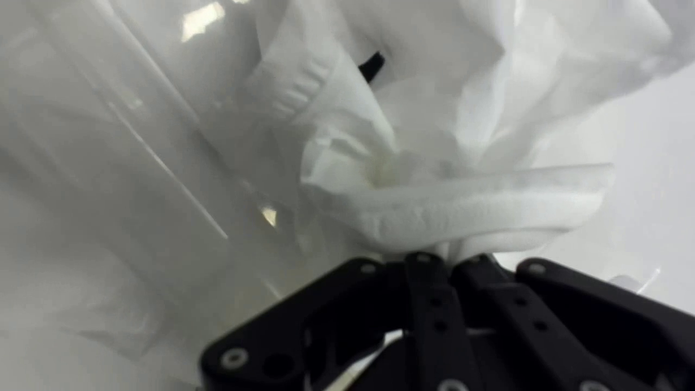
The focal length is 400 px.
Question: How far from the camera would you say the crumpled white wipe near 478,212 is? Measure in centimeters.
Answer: 12.0 cm

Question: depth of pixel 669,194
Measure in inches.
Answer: 12.6 in

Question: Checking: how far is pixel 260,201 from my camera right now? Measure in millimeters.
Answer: 215 mm

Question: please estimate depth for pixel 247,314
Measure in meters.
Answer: 0.226 m

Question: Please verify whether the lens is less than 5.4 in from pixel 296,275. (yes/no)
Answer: no

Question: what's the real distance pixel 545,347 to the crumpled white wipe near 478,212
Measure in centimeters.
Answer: 4.8 cm

